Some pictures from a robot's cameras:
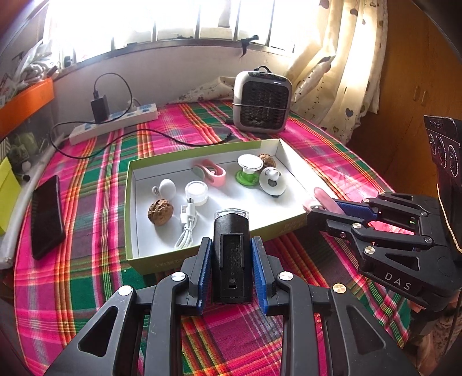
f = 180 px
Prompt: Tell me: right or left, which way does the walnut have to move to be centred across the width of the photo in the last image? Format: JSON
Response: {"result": "right"}

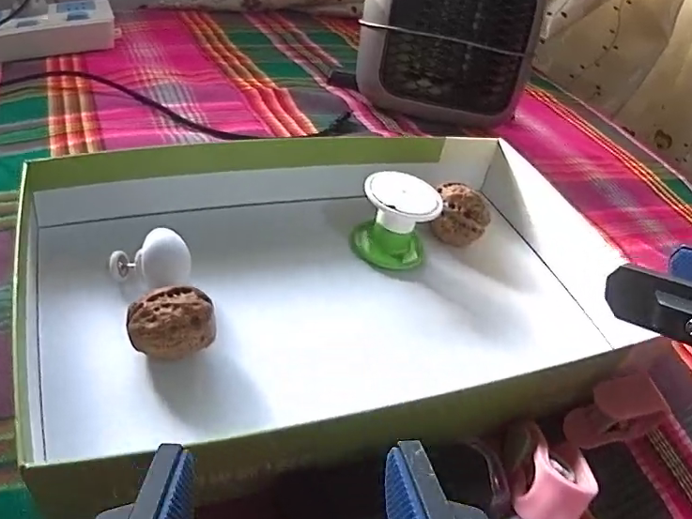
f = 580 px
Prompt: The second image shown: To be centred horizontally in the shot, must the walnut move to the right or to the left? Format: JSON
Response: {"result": "right"}

